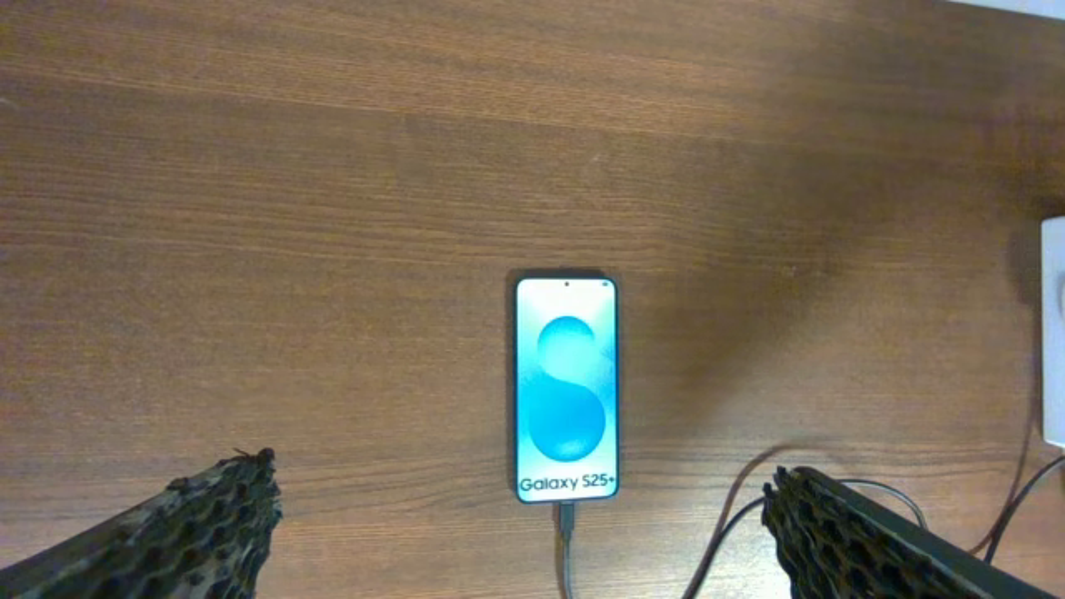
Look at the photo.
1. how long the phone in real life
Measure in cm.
15.8
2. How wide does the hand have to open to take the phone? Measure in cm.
7.4
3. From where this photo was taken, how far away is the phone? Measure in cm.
38.6
